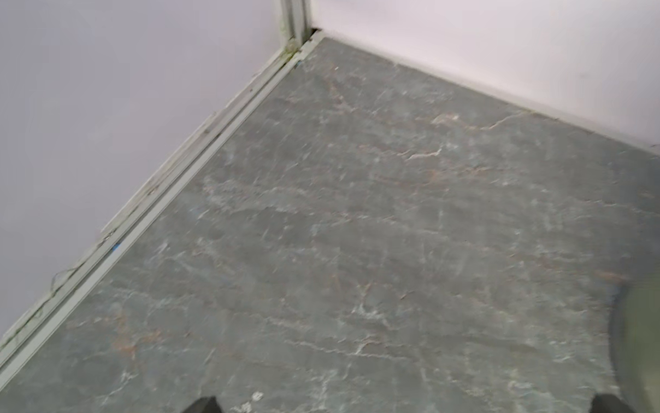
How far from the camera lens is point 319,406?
10.97 inches

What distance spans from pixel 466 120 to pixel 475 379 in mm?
283

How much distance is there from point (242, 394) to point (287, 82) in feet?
1.100

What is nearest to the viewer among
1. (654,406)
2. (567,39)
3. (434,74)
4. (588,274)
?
(654,406)

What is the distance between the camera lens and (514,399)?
0.870 ft

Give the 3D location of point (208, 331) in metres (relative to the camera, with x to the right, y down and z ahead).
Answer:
(-0.092, 0.093, 0.317)

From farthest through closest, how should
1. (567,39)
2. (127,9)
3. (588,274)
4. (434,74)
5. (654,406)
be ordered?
(434,74)
(567,39)
(127,9)
(588,274)
(654,406)

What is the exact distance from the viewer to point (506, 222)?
0.352 m

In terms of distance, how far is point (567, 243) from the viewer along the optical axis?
33.3 centimetres

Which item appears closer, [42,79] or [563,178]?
[42,79]

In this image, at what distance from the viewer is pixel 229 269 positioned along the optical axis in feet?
1.133

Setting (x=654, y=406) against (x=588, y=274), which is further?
(x=588, y=274)

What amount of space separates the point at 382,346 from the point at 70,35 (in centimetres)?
33.5

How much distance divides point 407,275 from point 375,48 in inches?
13.02

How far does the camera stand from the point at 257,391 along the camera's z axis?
288mm

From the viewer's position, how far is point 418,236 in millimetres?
351

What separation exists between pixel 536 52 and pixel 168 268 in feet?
1.519

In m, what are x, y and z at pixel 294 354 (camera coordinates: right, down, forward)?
(-0.025, 0.109, 0.300)

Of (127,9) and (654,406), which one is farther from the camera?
(127,9)

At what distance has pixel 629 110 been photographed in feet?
1.328

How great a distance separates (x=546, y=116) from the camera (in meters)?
0.433

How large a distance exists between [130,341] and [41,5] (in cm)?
23.7

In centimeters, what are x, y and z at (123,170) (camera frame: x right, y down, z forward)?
(-20.1, -3.3, 41.7)
